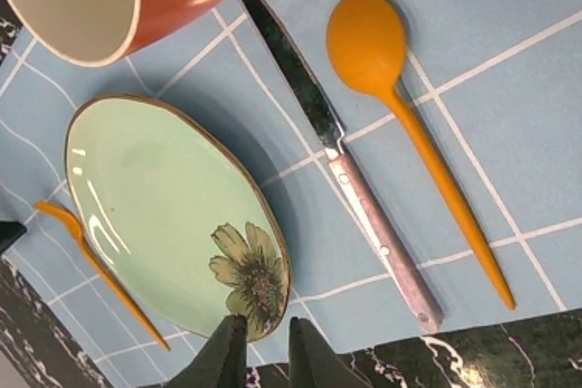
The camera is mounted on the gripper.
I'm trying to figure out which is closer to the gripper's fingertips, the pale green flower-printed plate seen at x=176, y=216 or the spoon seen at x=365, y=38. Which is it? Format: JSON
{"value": "spoon"}
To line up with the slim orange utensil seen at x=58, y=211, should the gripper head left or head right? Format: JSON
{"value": "left"}
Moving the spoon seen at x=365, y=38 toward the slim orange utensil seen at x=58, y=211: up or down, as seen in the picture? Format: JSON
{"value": "down"}
